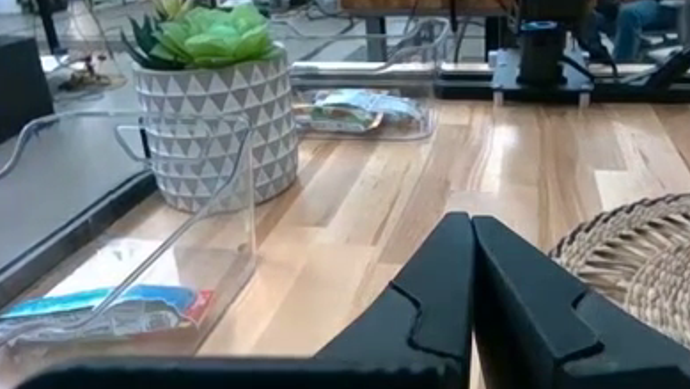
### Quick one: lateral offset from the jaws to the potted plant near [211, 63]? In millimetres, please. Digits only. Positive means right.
-183

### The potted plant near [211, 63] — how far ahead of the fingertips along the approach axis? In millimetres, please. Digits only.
358

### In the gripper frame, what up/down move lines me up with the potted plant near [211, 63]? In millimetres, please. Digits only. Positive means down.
40

